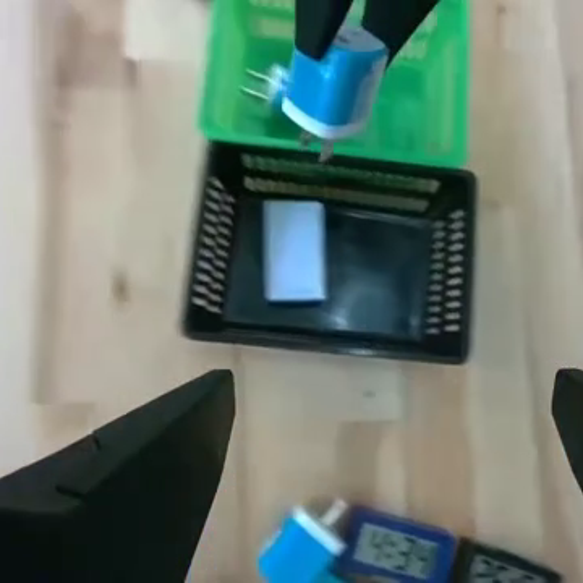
Before grasping, the arm should get the flat dark-blue rectangle into the image centre. Should the camera yaw right or left? right
With y pointing up, when moving the mouse from the white block seen at (295, 251) to the flat dark-blue rectangle, is the vertical offset positive or negative? negative
If the photo were mistakenly rotated 180 degrees and then flipped top-to-bottom, which side of centre would the flat dark-blue rectangle be on, left or right? left
If the photo is revealed on screen with a downward wipe, which of the flat dark-blue rectangle or the white block seen at (295, 251) shows up first? the white block
